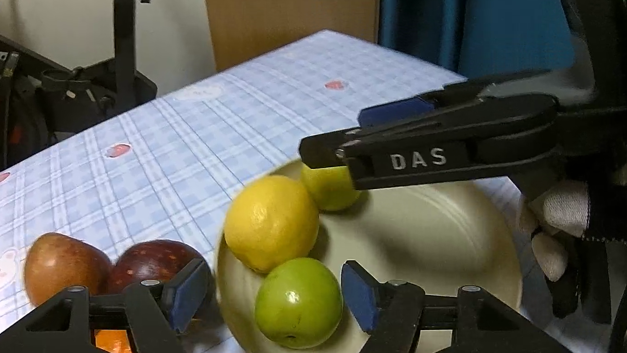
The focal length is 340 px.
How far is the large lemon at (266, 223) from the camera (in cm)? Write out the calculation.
True span ≈ 5.7 cm
Edge pixels: (226, 241), (314, 203)
Apparent span = √((314 - 226)² + (241 - 203)²) = 96 px
Distance from the camera = focal length × true span / apparent span = 340 × 5.7 / 96 = 20.2 cm
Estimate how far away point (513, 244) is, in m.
0.184
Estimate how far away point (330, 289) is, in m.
0.164
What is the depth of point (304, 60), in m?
0.477
